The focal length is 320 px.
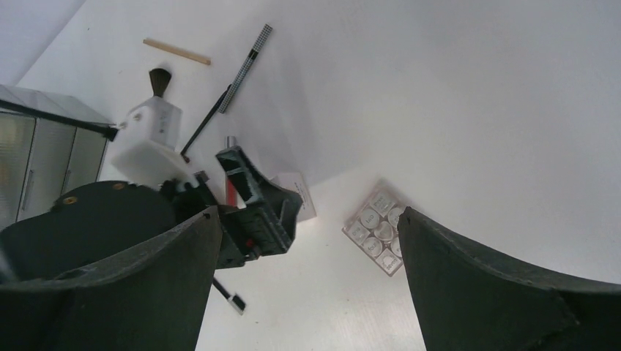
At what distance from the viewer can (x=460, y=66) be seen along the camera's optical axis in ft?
0.954

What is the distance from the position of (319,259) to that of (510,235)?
0.640 ft

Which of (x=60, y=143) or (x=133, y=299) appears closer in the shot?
(x=133, y=299)

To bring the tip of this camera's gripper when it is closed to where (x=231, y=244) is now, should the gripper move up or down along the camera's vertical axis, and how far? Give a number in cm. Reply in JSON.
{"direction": "down", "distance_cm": 4.0}

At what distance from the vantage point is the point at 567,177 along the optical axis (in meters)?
0.256

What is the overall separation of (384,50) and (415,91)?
0.055 m

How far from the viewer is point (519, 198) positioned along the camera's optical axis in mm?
272

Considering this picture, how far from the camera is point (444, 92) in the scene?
11.74 inches

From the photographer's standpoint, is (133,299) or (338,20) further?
(338,20)

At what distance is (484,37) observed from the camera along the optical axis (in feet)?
0.922

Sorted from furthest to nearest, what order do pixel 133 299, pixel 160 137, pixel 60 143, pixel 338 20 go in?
pixel 60 143
pixel 338 20
pixel 160 137
pixel 133 299

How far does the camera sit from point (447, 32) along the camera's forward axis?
0.968ft

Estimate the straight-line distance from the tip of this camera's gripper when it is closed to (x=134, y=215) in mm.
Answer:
93

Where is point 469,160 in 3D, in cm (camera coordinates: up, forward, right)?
(1.4, 29.0, 14.4)

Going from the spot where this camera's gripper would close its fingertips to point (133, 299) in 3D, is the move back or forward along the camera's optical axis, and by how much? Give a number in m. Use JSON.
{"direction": "back", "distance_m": 0.075}

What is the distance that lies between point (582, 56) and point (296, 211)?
0.904 feet

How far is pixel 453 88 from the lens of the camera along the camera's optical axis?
29.4 cm

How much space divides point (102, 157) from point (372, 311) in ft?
1.733

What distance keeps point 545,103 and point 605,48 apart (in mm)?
53

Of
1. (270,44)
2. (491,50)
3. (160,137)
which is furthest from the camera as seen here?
(270,44)

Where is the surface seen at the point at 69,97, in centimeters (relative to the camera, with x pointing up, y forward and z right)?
(15.0, 60.0, -46.7)

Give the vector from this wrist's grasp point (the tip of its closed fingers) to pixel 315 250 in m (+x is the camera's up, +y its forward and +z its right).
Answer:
(-0.070, 0.219, 0.005)

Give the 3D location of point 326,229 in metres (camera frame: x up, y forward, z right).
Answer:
(-0.062, 0.361, 0.016)

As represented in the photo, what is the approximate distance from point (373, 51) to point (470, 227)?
200 millimetres

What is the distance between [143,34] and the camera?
508 mm

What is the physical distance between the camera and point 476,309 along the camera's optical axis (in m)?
0.079

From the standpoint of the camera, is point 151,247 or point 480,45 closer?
point 151,247
